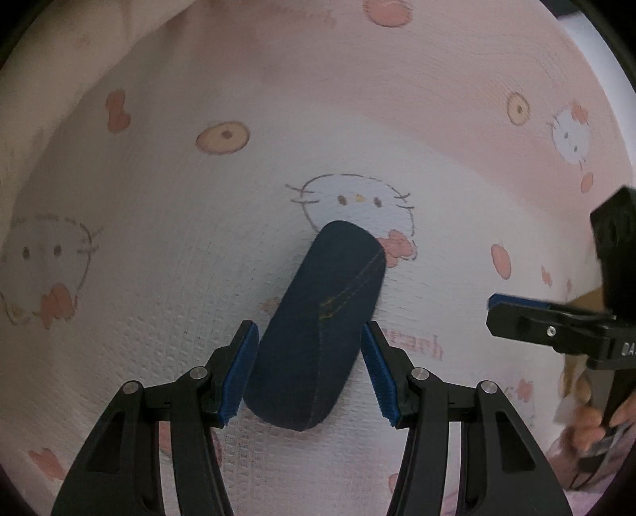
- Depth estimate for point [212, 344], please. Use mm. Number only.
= 137
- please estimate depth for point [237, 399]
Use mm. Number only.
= 79
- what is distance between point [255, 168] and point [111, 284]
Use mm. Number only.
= 148
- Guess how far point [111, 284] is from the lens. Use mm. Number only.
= 129
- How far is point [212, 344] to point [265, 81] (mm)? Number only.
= 275
